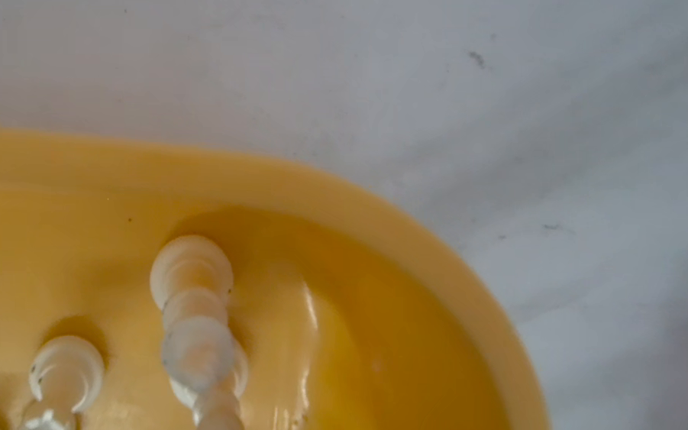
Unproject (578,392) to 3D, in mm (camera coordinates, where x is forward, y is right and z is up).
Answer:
(166, 61, -46)

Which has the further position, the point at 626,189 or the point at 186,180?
the point at 626,189

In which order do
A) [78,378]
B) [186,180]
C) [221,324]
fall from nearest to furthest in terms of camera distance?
[186,180] → [221,324] → [78,378]

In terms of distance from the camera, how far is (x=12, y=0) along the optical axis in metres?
0.10

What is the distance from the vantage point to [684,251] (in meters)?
0.16

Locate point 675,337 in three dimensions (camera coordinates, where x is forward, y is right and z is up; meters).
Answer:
(0.170, 0.085, -0.030)

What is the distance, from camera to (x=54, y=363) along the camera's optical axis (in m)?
0.11

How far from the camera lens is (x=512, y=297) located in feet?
0.50

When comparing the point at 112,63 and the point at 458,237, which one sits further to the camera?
the point at 458,237

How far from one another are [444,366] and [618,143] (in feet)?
0.30

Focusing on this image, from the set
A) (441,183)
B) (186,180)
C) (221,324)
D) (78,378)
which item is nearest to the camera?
(186,180)

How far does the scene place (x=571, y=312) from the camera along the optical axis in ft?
0.52

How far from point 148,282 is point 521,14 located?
0.11m

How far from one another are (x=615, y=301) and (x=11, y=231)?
157 millimetres

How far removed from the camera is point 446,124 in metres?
0.14

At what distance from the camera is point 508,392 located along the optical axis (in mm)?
74

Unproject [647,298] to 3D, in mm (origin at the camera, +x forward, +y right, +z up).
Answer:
(164, 76, -20)

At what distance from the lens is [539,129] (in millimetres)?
143

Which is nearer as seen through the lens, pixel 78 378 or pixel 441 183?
pixel 78 378

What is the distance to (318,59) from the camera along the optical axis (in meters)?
0.12

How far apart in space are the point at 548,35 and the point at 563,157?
2.8 centimetres

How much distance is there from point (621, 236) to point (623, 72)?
0.129 feet

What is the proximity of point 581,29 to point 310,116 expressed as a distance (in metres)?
0.07
